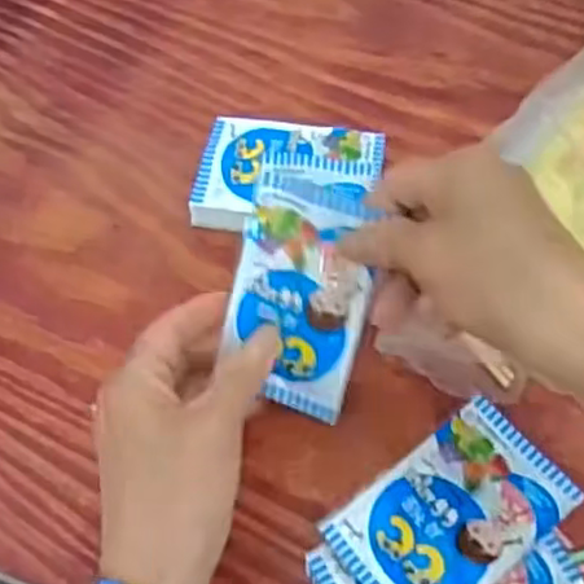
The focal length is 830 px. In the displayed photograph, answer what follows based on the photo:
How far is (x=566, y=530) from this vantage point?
39.6 centimetres

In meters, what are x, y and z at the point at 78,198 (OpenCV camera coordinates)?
(-0.132, -0.057, 0.512)

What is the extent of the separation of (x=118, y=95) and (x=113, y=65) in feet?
0.095

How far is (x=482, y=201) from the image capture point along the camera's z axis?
1.014 ft

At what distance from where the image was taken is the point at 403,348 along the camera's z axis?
420 mm

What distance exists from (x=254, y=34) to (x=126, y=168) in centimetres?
14.2

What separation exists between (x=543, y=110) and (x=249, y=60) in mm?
212

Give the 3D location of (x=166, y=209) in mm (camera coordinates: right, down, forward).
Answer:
(-76, -50, 503)

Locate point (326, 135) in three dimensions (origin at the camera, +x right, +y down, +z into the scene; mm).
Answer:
(21, -93, 493)

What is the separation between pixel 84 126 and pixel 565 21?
0.336m

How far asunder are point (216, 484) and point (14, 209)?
0.261 m

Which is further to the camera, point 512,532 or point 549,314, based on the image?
point 512,532

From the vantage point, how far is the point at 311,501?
40.6 cm

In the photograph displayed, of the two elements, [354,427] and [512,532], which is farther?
[354,427]

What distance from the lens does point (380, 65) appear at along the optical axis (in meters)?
0.558

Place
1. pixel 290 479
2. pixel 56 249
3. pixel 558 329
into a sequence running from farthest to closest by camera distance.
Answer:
pixel 56 249 > pixel 290 479 > pixel 558 329

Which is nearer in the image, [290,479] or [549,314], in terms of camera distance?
[549,314]

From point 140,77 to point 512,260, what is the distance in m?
0.345

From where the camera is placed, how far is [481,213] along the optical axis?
0.308 metres

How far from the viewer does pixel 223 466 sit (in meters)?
0.335

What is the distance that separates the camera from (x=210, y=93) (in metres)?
0.547

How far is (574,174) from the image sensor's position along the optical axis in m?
0.451

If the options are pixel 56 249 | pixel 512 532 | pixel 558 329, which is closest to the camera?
pixel 558 329
